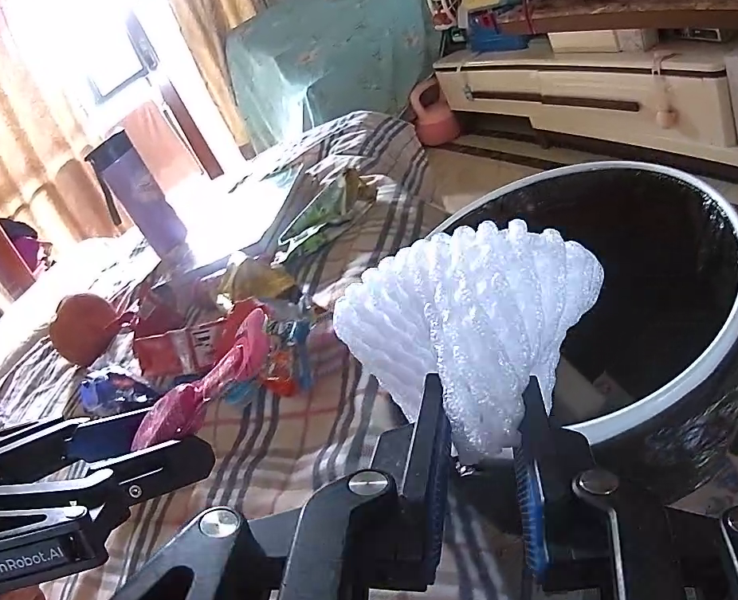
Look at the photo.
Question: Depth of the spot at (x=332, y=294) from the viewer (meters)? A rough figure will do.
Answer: 0.36

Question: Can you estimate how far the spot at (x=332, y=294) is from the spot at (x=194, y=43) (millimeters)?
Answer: 2432

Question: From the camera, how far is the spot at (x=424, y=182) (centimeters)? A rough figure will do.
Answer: 73

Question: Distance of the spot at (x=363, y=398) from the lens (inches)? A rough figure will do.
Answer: 10

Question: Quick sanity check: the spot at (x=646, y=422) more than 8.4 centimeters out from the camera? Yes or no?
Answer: yes

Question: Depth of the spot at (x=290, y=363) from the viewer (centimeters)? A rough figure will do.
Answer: 31

